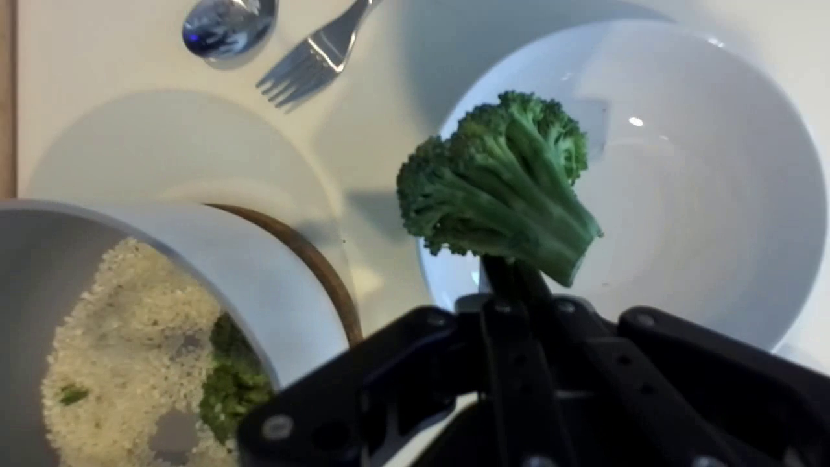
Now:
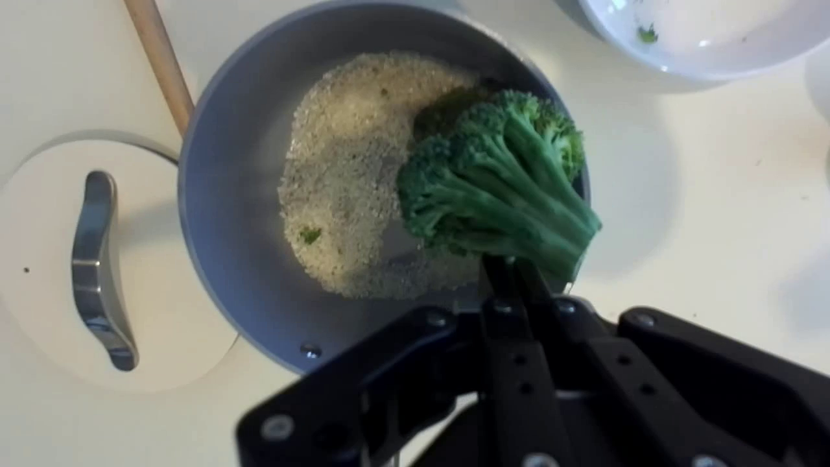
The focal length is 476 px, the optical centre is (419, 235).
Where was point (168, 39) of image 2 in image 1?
[10, 129]
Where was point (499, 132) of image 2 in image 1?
moved
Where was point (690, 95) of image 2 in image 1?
hidden
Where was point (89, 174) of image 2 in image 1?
out of view
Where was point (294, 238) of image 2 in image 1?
[52, 392]
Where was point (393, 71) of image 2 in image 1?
hidden
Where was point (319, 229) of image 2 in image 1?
[86, 391]
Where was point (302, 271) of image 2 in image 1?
[44, 435]
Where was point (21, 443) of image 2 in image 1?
out of view
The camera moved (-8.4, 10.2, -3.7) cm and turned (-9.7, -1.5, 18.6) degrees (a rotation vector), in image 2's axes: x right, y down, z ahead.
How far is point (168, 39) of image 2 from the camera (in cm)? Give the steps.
In image 1: (10, 129)
Lens distortion: small
Without the rotation = (10, 129) rotated by (9.7, 1.5, -18.6) degrees = (-5, 184)
Shift in x = -5 - 168 = -173 px
Pixels from centre = -5 - 419 = -424 px
Depth = (focal length · move right - pixels from centre · move ahead) / shift = (476 · (-8.4) - (-424) · (-3.7)) / (-173) = (-3998.4 - 1568.8) / (-173) = -5567.2 / (-173) = 32.2 cm
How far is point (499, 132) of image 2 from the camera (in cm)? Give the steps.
In image 1: it moved, so can't triangulate
Depth ≈ 15.7 cm
